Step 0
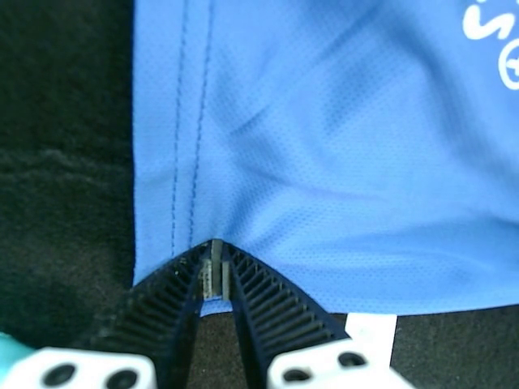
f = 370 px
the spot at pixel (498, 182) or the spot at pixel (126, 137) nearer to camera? the spot at pixel (126, 137)
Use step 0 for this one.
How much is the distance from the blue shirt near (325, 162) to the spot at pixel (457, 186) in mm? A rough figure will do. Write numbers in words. fifty-nine millimetres
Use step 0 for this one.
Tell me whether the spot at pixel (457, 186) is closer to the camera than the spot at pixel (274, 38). nope
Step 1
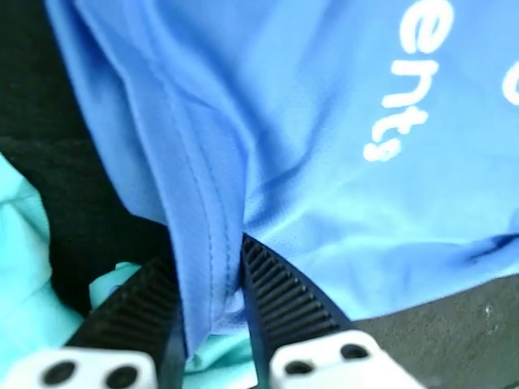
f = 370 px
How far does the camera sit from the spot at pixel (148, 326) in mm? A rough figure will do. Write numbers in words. eighty-eight millimetres
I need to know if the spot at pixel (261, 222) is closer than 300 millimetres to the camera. yep
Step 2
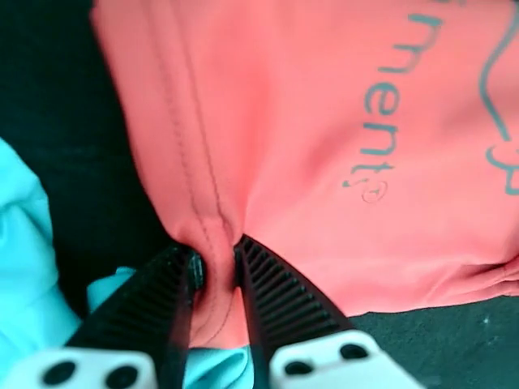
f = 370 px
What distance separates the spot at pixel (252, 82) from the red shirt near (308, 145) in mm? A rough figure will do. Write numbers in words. thirty-four millimetres
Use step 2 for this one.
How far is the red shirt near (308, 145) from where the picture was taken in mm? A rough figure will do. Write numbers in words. one hundred forty-seven millimetres
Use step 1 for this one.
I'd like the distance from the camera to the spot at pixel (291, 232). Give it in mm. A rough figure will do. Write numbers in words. one hundred forty-one millimetres
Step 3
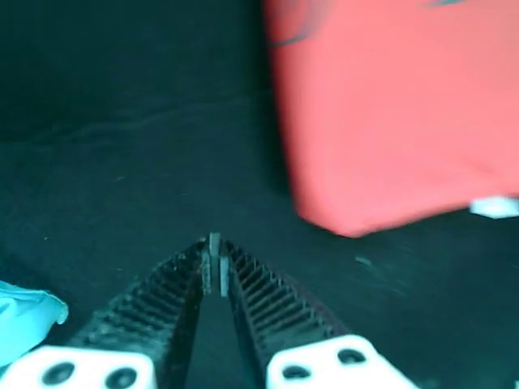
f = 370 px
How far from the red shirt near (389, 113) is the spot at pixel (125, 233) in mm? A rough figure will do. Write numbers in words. one hundred sixty-nine millimetres
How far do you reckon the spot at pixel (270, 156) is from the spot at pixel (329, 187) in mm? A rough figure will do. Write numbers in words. forty-two millimetres
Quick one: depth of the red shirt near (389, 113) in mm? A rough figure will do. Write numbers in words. one hundred ninety-five millimetres
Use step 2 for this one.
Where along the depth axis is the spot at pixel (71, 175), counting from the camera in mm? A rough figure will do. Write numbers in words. one hundred forty-seven millimetres
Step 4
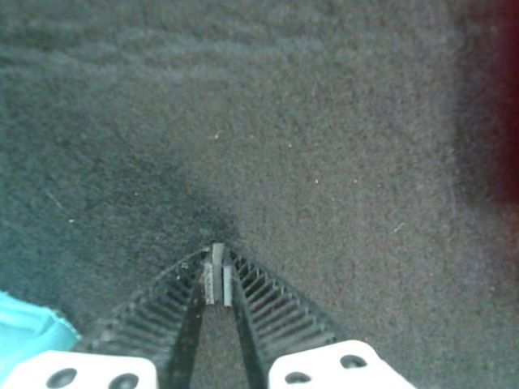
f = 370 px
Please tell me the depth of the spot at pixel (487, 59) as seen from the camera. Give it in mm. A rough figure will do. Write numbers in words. one hundred fifty millimetres
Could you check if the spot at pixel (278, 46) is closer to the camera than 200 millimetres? yep
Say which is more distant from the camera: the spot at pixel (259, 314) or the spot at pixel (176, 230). the spot at pixel (176, 230)
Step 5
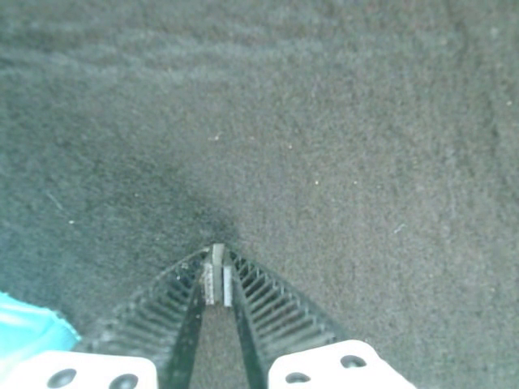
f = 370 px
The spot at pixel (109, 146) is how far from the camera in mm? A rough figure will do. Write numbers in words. one hundred fifty-two millimetres
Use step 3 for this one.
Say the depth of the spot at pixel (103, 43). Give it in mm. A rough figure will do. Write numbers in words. two hundred fifteen millimetres
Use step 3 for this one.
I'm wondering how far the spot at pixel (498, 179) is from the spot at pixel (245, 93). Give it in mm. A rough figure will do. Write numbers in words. one hundred forty-six millimetres
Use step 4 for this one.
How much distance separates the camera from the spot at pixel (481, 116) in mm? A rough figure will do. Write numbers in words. one hundred fifty-four millimetres
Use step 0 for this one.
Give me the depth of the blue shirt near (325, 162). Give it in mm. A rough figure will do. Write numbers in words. one hundred thirty-one millimetres
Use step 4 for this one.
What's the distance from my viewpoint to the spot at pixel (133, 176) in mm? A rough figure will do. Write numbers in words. one hundred fifty-three millimetres
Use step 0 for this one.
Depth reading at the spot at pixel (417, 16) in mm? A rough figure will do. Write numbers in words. one hundred twenty-two millimetres
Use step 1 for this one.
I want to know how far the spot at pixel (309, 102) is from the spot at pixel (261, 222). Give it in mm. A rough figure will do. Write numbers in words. forty-six millimetres
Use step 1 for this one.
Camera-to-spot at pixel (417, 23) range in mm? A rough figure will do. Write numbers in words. one hundred twenty-six millimetres
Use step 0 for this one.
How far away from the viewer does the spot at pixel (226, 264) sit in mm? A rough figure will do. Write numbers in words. one hundred eighteen millimetres
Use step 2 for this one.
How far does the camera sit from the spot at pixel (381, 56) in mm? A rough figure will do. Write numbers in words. one hundred thirty-nine millimetres
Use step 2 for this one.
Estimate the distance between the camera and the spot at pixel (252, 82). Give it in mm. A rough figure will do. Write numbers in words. one hundred thirty-three millimetres
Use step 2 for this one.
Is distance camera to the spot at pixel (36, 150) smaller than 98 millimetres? nope
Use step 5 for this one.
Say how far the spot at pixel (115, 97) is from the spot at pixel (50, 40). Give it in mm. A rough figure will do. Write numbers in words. thirty-six millimetres
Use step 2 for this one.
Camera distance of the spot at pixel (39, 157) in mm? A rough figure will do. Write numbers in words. one hundred forty-five millimetres
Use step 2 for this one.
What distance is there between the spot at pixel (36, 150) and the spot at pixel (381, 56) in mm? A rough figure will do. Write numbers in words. one hundred thirty-eight millimetres
